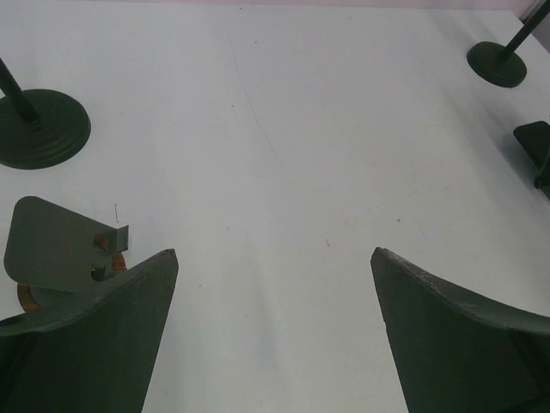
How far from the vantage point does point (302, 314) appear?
0.351 metres

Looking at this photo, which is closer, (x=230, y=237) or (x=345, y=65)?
(x=230, y=237)

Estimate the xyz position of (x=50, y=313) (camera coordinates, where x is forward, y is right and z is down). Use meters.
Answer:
(0.080, -0.055, 0.025)

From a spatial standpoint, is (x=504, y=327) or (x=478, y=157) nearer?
(x=504, y=327)

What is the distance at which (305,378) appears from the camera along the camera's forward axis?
1.060ft

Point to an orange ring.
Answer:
[27,297]

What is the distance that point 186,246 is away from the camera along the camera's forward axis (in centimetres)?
36.3

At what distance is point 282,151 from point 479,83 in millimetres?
415

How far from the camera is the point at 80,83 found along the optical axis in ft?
1.446

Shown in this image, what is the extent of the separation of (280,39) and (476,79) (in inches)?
14.16

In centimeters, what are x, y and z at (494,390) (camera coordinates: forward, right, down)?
(6.8, 4.4, 3.7)

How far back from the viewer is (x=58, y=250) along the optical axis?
25.9 cm

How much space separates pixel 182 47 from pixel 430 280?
51.9 cm

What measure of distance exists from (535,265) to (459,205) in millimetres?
120

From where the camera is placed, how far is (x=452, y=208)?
452mm

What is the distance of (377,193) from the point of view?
441 millimetres

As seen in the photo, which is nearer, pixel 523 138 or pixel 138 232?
pixel 138 232

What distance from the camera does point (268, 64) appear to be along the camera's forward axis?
0.521 m
